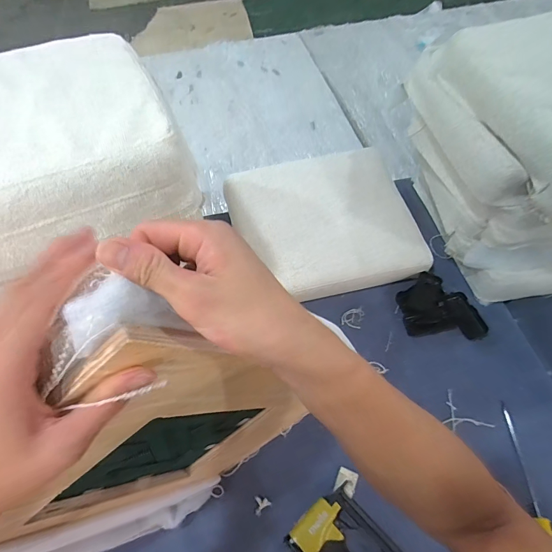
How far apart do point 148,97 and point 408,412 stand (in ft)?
1.620

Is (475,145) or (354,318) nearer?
(475,145)

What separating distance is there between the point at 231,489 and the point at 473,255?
2.284 ft

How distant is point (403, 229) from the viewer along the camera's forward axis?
0.878 meters

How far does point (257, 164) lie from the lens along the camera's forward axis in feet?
4.362

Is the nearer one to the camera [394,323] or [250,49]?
[394,323]

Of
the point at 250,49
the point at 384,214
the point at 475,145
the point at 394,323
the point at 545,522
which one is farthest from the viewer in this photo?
the point at 250,49

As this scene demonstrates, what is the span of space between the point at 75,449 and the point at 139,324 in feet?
0.262

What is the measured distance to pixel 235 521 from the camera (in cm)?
64.3

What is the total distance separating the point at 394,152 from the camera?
1.323 meters

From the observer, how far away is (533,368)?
29.86 inches

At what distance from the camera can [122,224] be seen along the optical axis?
1.512ft

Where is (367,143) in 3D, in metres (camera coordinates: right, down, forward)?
(0.350, -0.509, 1.374)

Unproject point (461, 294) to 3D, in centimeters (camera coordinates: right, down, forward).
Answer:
(43.1, 4.4, 83.4)

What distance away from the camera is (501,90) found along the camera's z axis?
2.158ft

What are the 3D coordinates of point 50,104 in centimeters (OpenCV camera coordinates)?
(-31.0, -23.5, 49.2)

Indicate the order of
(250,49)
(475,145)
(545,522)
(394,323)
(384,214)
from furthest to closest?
(250,49) > (384,214) > (394,323) > (475,145) > (545,522)

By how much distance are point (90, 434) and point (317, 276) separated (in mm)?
666

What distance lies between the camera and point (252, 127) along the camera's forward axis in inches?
56.55

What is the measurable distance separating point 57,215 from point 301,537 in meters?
0.609

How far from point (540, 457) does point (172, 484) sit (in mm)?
667

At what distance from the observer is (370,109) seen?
1.503m

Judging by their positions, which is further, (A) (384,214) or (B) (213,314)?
(A) (384,214)
